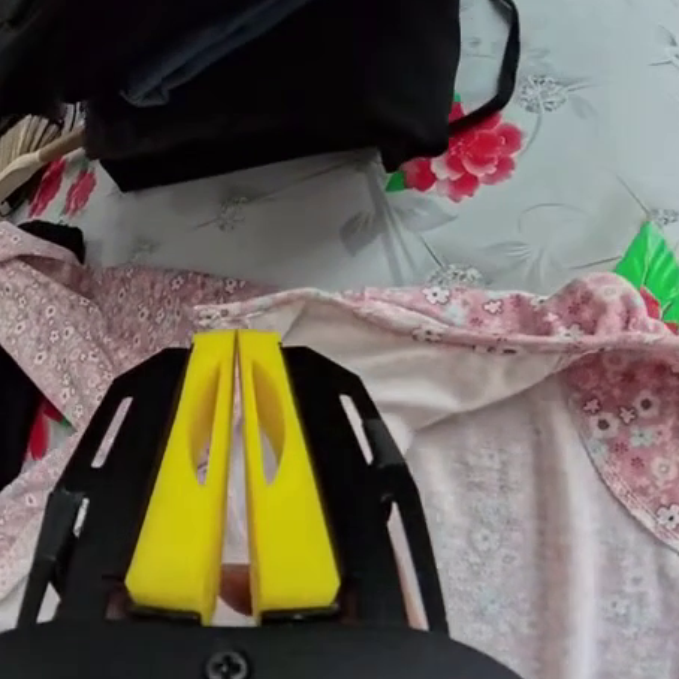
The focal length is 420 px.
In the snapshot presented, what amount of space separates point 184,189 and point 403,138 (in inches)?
8.99

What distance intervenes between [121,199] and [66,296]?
0.421 ft

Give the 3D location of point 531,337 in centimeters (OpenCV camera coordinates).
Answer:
(7.7, -0.1, 16.5)

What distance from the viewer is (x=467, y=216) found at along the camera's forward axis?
0.746ft

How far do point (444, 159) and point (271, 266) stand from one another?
0.425ft

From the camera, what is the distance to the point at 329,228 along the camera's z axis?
0.870 feet

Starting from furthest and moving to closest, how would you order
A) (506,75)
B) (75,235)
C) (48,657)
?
(75,235) > (506,75) > (48,657)

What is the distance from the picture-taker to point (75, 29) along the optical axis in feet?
0.53

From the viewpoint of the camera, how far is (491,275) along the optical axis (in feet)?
0.70

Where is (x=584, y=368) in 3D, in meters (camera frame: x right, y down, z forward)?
(0.101, 0.011, 0.164)

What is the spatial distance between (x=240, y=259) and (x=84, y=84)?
0.551 feet

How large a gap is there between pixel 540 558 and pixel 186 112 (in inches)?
13.03

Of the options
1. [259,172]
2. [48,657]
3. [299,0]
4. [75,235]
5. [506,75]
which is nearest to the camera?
[48,657]

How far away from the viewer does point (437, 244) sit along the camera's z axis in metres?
0.23

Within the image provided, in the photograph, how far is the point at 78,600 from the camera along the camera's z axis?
4.8cm

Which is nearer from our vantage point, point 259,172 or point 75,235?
point 259,172

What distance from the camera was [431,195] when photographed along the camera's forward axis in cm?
24.0

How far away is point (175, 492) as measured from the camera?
69 millimetres

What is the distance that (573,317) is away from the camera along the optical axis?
0.17m

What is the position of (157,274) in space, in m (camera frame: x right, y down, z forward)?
(-0.152, -0.056, 0.331)

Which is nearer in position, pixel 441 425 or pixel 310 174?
pixel 441 425

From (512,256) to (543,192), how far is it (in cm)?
4.1

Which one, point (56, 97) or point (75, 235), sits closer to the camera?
point (56, 97)
